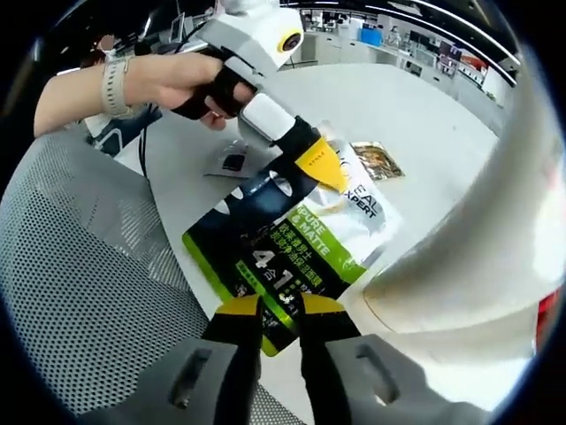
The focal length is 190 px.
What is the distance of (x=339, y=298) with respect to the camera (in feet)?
0.39

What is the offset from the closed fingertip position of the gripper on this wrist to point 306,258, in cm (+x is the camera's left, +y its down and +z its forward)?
(-0.7, -2.0, 0.7)

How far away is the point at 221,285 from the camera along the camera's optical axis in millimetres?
128

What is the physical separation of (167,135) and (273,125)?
9.75 inches

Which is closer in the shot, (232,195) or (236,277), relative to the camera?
(236,277)

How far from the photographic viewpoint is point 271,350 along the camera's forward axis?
0.10m

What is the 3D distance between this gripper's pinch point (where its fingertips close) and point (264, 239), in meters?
0.04

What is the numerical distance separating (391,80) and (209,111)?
23.88 inches

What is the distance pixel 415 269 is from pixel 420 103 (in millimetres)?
524

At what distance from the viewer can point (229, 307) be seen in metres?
0.10

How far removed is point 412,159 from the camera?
7.82 inches

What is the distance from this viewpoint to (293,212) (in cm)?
15.2

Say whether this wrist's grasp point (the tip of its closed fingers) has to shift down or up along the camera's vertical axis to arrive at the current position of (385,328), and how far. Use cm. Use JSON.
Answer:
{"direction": "down", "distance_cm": 3.2}

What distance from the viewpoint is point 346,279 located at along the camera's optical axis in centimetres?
12.5

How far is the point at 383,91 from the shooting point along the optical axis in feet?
1.11

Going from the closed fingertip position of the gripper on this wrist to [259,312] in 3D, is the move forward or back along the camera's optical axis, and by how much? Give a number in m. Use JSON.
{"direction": "back", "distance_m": 0.029}

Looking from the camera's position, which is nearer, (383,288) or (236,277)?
(383,288)

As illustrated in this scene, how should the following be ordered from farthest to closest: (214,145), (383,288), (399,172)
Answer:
(214,145)
(399,172)
(383,288)

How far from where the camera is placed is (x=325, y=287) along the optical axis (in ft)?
0.40

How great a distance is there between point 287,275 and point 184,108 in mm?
167

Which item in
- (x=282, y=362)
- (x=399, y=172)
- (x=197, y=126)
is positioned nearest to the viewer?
(x=282, y=362)

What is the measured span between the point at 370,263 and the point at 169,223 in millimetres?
185

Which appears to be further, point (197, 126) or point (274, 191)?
point (197, 126)

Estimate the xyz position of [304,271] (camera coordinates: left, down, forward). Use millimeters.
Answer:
(-17, 43, 130)

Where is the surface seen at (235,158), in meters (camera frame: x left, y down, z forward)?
(0.052, -0.059, 0.200)

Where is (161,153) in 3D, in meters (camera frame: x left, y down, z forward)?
(0.178, -0.085, 0.224)

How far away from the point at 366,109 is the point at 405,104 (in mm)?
149
